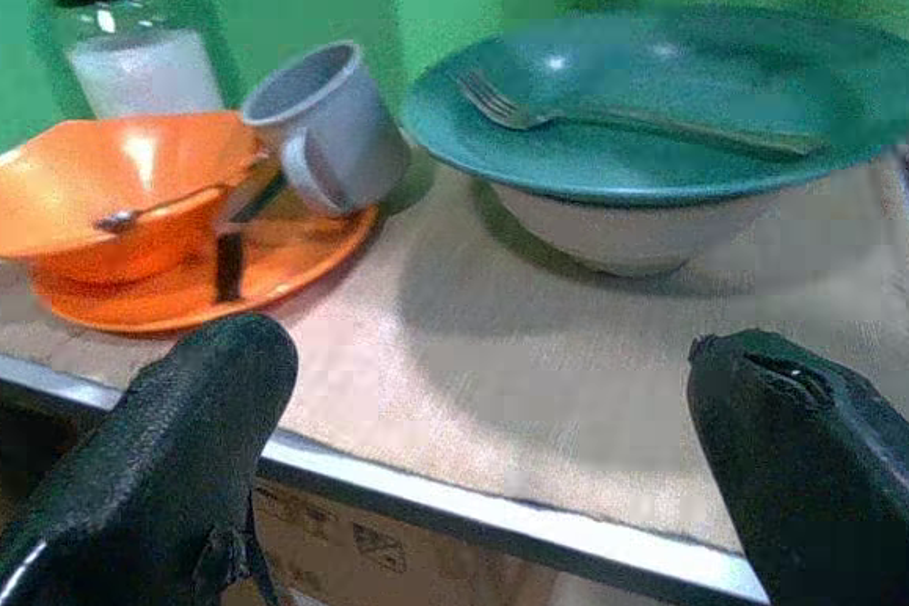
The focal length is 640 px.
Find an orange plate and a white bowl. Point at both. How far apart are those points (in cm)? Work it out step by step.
Orange plate: at (294, 247), depth ≈ 35.9 cm
White bowl: at (639, 240), depth ≈ 24.7 cm
Offset in the image plane ≈ 15.9 cm
Depth offset = 35.9 - 24.7 = 11.2 cm
Total distance = √(offset in the image plane² + depth offset²) = √(15.9² + 11.2²) = 19.4 cm
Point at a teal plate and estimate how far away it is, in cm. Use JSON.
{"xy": [845, 82], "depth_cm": 27.1}
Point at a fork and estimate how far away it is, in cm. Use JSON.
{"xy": [500, 107], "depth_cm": 33.1}
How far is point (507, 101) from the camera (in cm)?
33.6
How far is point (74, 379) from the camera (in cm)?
29.8
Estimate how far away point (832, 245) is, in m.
0.30
